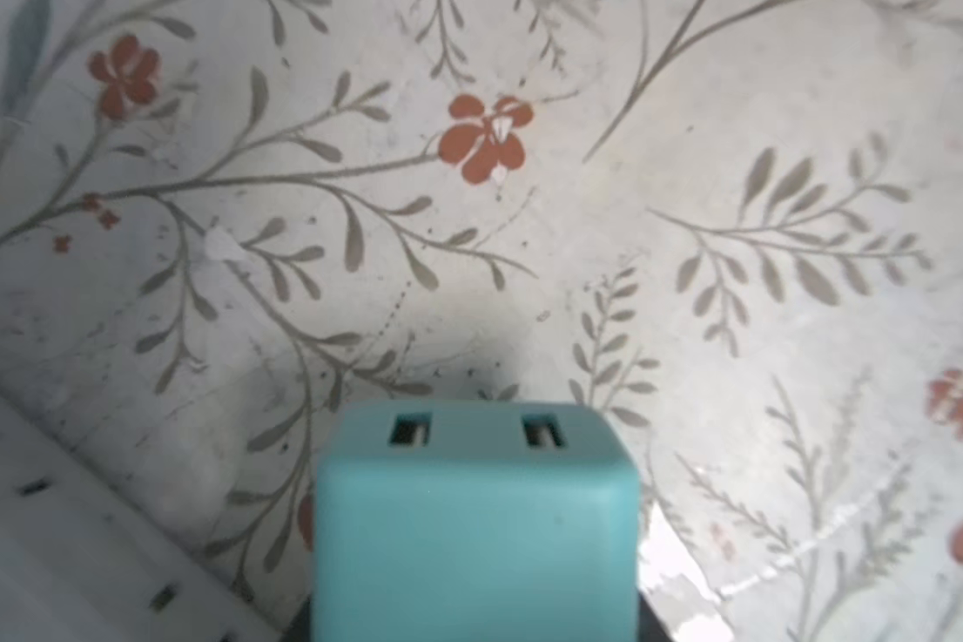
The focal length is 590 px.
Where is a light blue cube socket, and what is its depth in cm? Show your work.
Pixel: (473, 532)
Opposite edges: (316, 571), (636, 575)
Size in the image = sqrt((636 - 316)^2 + (575 - 571)^2) = 320 px
Actual size: about 3.8 cm
Depth = focal length * actual size / size in the image = 590 * 3.8 / 320 = 7.0 cm
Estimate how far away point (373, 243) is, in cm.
11.9
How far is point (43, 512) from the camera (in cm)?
9.8
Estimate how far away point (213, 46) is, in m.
0.121
